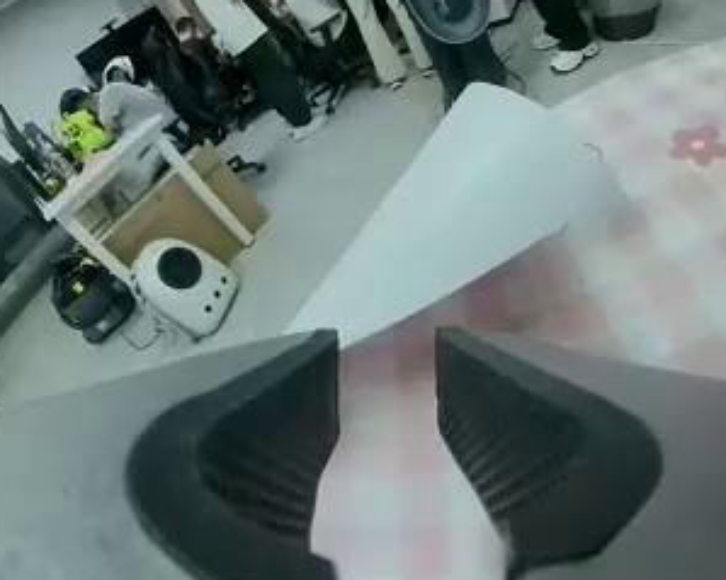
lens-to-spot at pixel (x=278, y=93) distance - 7.0 ft
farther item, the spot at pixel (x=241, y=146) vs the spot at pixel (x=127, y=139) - the spot at pixel (x=241, y=146)
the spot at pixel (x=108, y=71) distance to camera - 6.6 ft
